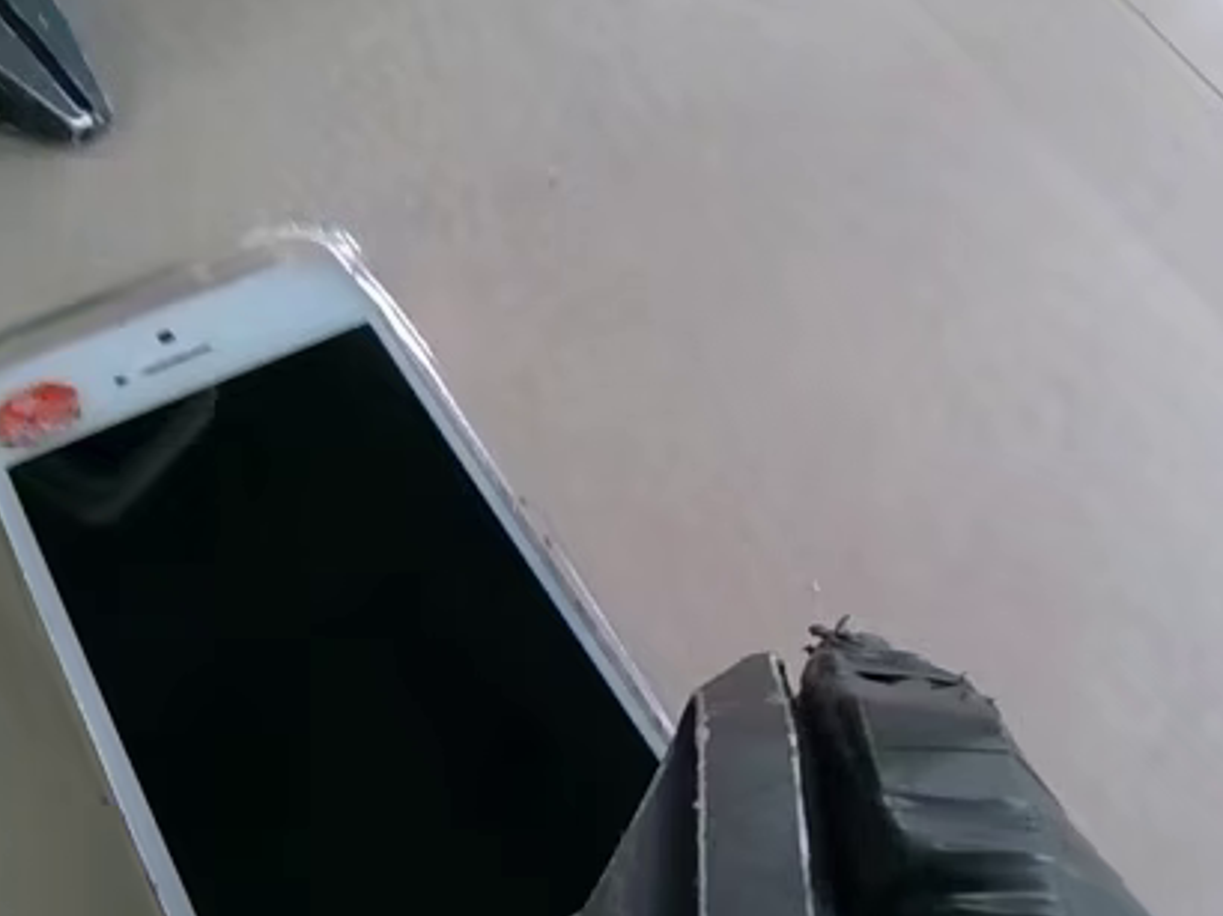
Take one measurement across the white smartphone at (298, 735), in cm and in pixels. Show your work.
Real size ≈ 6.3 cm
Edges: (122, 813), (592, 607)
Apparent size = √((592 − 122)² + (813 − 607)²) = 513 px
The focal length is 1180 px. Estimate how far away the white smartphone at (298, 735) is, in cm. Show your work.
Depth = focal length × real size / apparent size = 1180 × 6.3 / 513 = 14.5 cm
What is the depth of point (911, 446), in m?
0.179
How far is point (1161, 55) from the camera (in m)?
0.228
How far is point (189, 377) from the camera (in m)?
0.168
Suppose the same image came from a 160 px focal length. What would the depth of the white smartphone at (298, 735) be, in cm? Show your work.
Depth = focal length × real size / apparent size = 160 × 6.3 / 513 = 2.0 cm
